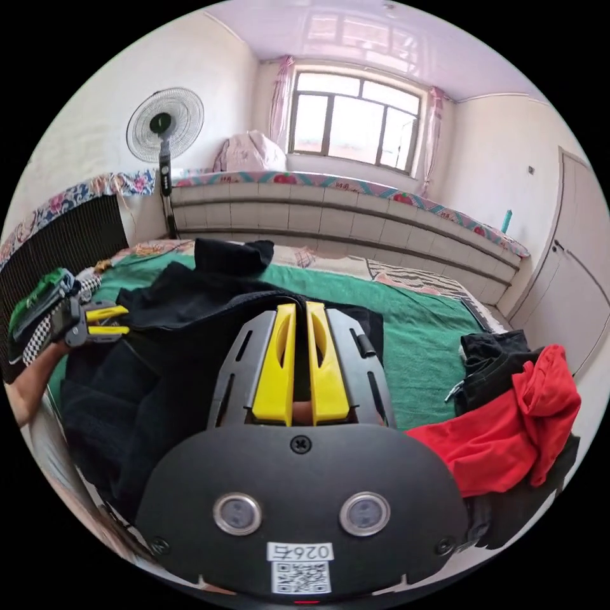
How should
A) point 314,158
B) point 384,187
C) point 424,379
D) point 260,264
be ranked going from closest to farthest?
point 424,379 < point 260,264 < point 384,187 < point 314,158

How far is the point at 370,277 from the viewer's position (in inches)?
28.31

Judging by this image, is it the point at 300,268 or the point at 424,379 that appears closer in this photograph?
the point at 424,379

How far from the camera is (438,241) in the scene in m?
1.289

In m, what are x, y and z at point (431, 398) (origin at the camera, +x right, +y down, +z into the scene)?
(0.292, 0.209, 0.328)

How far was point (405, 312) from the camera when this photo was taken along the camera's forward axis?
1.785 ft

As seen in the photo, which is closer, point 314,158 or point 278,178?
point 278,178

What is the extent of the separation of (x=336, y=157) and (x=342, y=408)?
3.775m

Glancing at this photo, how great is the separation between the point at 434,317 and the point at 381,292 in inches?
8.66

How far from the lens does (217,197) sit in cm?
125.1

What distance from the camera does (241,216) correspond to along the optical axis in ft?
4.455

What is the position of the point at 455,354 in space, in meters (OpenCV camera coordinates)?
(0.456, 0.137, 0.423)

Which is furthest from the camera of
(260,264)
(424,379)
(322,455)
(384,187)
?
(384,187)

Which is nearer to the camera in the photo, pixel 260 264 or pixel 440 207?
pixel 260 264

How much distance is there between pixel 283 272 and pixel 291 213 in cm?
92.0

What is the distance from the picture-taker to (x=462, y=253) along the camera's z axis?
1.317 metres

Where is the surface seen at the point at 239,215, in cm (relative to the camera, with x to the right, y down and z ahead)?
(-57.3, -80.5, 134.6)

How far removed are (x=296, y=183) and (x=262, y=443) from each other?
1.497m

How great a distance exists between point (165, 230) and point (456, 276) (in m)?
3.077

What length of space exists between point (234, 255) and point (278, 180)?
3.344 feet

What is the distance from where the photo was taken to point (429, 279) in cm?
80.5

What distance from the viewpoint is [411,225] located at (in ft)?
4.105

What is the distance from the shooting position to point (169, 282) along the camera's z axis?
0.477m
